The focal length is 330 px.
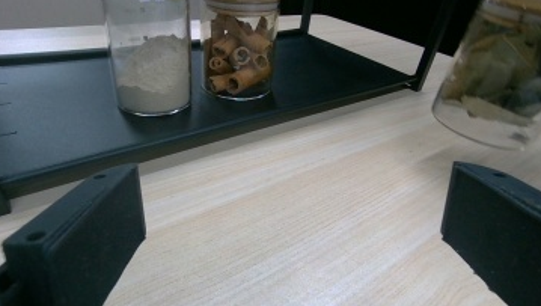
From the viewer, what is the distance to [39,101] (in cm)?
25.5

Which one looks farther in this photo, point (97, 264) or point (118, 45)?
point (118, 45)

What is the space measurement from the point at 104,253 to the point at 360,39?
0.596 m

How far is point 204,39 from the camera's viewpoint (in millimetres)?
292

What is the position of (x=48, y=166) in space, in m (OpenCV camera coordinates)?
(-0.126, 0.008, 0.183)

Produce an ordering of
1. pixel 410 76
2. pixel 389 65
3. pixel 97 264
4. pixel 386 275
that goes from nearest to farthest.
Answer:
pixel 97 264 < pixel 386 275 < pixel 410 76 < pixel 389 65

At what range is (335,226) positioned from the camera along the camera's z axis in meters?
0.191

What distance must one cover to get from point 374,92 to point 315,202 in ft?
0.628

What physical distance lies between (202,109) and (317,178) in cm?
11.6

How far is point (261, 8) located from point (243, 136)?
106 millimetres

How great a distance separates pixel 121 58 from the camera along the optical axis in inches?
9.00

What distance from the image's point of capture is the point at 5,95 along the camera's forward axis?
0.256 meters

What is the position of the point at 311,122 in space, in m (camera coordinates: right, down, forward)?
(0.037, -0.027, 0.297)

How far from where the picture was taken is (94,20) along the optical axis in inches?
67.40

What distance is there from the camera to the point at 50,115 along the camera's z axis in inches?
9.47

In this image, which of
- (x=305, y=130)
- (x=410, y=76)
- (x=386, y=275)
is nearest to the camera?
(x=386, y=275)

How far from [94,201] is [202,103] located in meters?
0.224

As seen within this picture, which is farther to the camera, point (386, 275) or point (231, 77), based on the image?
point (231, 77)

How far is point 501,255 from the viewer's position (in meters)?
0.074

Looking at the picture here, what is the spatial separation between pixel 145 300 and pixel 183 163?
0.103m

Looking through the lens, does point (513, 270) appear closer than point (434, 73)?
Yes

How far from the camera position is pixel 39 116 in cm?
23.8

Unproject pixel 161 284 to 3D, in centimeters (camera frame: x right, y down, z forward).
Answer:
(-5.0, 6.0, 14.9)
